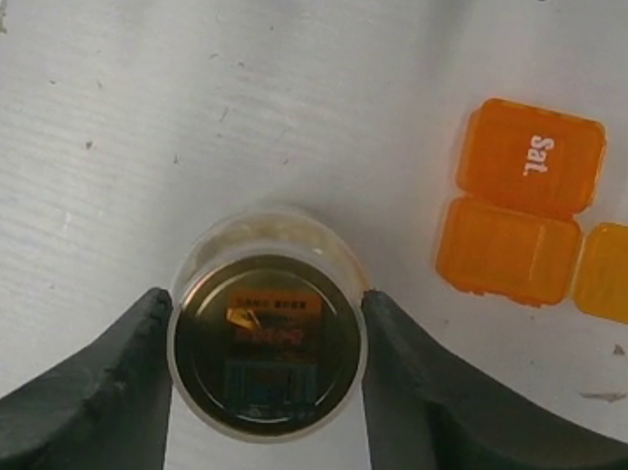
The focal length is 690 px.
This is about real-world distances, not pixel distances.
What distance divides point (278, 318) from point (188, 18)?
12.6 cm

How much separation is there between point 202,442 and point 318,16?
14.7 centimetres

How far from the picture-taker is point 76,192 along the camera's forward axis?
22.2 centimetres

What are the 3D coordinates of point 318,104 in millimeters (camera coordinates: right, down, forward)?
(1, -43, 224)

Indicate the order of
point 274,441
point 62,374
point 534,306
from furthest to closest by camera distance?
point 534,306
point 274,441
point 62,374

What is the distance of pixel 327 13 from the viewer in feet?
0.728

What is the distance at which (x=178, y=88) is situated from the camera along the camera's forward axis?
0.221 metres

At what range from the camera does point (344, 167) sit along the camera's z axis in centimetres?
22.6

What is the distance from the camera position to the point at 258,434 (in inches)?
5.32

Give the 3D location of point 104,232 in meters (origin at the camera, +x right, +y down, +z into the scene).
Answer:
(-0.070, -0.001, 0.223)

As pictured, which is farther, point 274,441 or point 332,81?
point 332,81

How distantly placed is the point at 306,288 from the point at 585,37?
0.150m

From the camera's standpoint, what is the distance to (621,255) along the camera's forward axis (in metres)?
0.207

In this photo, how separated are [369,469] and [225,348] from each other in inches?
4.81

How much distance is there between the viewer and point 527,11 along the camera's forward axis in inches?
8.88

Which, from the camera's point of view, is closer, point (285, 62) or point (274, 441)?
point (274, 441)

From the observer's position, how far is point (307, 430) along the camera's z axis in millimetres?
136

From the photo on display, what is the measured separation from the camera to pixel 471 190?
20.8cm

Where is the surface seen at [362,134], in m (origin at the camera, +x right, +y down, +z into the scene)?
(0.016, -0.033, 0.226)

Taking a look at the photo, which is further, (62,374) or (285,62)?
(285,62)

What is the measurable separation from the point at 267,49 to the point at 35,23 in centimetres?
7.6

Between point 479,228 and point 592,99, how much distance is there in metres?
0.064

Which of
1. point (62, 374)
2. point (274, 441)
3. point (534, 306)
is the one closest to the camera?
point (62, 374)
